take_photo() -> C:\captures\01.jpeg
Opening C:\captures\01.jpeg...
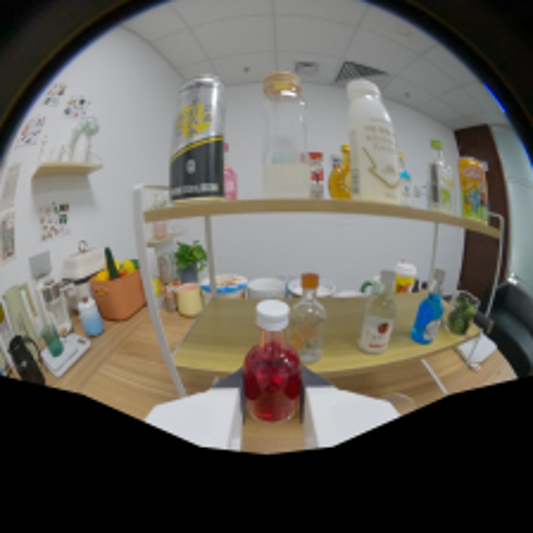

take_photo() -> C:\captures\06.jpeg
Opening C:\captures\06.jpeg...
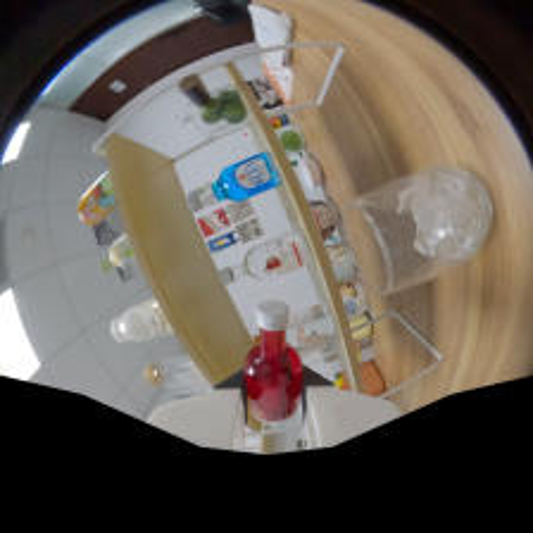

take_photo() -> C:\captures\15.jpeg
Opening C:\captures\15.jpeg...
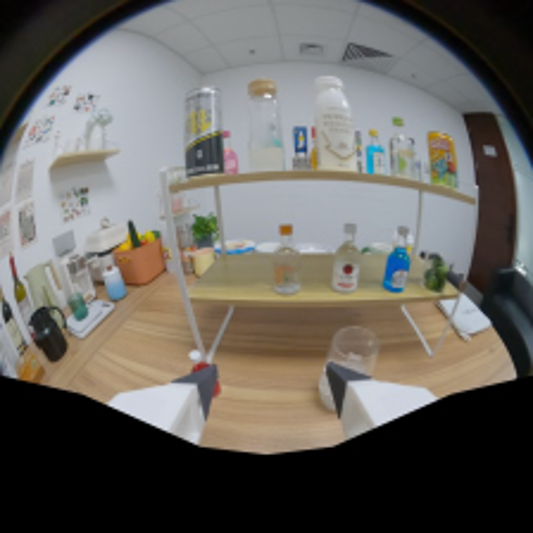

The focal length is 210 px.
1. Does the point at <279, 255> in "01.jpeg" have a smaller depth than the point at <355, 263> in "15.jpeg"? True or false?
false
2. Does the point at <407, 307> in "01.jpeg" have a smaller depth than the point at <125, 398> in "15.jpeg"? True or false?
false
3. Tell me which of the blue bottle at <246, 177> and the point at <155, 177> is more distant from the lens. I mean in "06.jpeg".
the point at <155, 177>
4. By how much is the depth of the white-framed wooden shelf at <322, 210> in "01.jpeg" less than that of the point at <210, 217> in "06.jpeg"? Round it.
183 cm
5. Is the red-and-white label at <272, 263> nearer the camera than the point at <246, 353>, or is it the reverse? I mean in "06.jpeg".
the red-and-white label at <272, 263>
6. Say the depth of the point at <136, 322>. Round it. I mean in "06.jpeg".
roughly 23 cm
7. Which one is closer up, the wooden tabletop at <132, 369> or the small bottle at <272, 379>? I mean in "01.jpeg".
the small bottle
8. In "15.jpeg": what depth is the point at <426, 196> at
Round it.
roughly 170 cm
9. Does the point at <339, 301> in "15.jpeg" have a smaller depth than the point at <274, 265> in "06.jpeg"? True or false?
false
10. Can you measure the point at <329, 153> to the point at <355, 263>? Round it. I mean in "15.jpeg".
roughly 15 cm
